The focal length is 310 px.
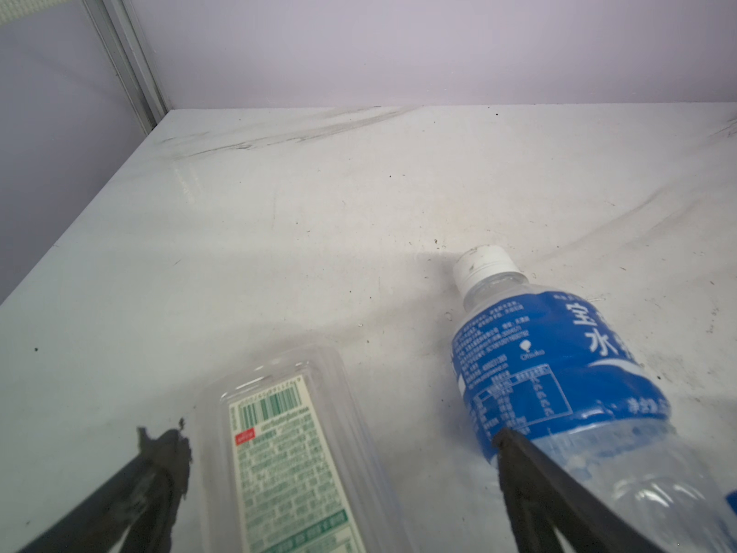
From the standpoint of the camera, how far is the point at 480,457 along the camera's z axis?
0.481 ft

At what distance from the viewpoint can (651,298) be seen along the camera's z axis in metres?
0.204

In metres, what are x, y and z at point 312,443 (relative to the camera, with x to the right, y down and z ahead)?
(-0.017, 0.047, 0.094)

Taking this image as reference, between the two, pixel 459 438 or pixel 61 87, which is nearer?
pixel 459 438

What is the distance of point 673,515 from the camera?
0.138 metres

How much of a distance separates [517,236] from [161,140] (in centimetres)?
36.0

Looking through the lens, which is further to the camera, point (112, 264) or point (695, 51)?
point (695, 51)

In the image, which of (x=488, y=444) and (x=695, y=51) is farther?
(x=695, y=51)

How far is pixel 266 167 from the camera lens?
0.290m

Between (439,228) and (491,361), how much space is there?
0.437 feet

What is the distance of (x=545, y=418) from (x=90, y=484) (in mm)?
190

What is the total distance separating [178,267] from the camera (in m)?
0.211

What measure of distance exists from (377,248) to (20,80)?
12.19 inches

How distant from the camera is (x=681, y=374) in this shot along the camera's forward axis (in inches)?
6.87

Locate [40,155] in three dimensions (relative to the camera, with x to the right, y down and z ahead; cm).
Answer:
(-27.1, -9.4, 23.5)

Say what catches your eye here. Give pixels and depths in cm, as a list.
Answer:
- blue-labelled bottle [552,364]: 11.1 cm
- green-printed label [289,459]: 9.1 cm

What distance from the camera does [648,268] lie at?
0.717 ft

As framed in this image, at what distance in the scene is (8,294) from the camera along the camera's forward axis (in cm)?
20.2
